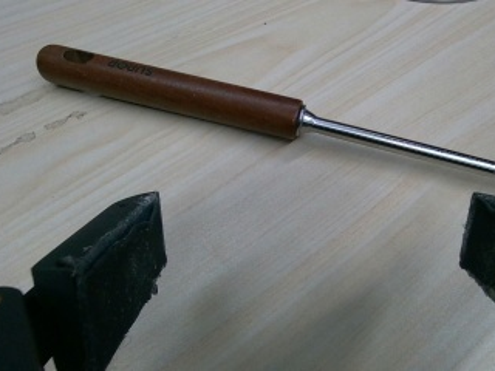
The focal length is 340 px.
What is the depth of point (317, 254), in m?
0.13
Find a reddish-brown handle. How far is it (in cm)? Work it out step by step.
Pixel: (225, 104)
Opposite edges: (38, 60), (297, 120)
Size in the image = √((297 - 38)² + (120 - 60)²) = 266 px
Actual size ≈ 12.6 cm
Distance from the camera = focal length · actual size / size in the image = 340 · 12.6 / 266 = 16.1 cm
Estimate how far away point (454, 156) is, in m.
0.15
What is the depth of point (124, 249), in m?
0.07
